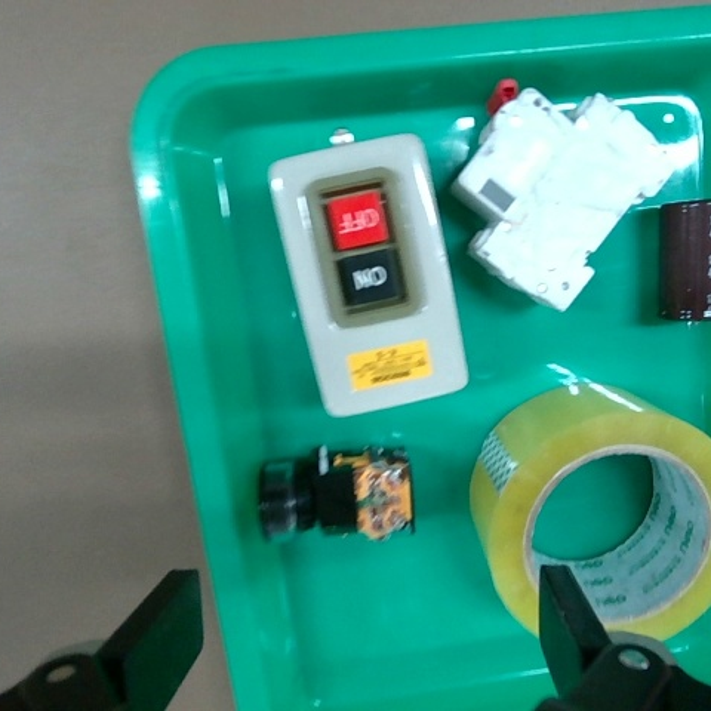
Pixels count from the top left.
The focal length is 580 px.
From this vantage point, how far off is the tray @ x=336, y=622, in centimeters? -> 28.8 cm.
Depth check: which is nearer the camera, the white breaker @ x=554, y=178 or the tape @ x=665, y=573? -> That would be the white breaker.
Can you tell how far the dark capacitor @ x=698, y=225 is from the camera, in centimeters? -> Maybe 23.8 cm.
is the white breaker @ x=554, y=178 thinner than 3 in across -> yes
